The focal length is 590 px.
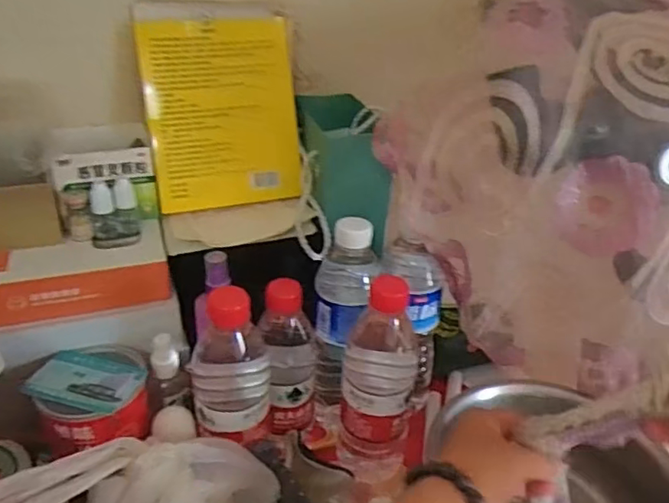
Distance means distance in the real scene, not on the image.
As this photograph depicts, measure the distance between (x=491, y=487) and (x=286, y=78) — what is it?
404 millimetres

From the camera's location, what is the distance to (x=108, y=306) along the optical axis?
523mm

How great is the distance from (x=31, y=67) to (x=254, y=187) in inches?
8.95

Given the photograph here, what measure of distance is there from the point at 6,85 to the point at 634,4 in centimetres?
53.4

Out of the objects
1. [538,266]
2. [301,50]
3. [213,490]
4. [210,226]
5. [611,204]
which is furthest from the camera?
[301,50]

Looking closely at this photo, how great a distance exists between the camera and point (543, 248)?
47.2 cm

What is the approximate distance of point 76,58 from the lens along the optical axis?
0.55 metres

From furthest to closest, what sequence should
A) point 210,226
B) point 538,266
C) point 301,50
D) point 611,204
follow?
point 301,50, point 210,226, point 538,266, point 611,204

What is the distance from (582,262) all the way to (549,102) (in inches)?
6.45

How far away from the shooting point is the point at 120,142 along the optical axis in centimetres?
58.0

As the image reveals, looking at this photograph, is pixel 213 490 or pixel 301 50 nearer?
pixel 213 490

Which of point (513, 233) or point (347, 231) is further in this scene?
point (347, 231)

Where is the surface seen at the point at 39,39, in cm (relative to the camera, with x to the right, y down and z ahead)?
(-26.6, -19.1, 52.9)

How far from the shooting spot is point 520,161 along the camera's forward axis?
0.41 m

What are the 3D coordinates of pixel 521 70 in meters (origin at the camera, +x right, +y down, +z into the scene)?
(0.131, -0.126, 0.413)

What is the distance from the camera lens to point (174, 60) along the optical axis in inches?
21.31

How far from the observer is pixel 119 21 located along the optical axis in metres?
0.55

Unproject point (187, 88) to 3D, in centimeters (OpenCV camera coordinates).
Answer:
(-13.9, -15.3, 55.3)

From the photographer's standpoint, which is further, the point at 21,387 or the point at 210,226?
the point at 210,226

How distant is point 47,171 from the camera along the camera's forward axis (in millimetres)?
492

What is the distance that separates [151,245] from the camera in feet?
1.71

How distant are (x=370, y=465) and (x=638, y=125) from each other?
1.194 ft

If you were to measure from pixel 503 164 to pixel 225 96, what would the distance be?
0.28 metres
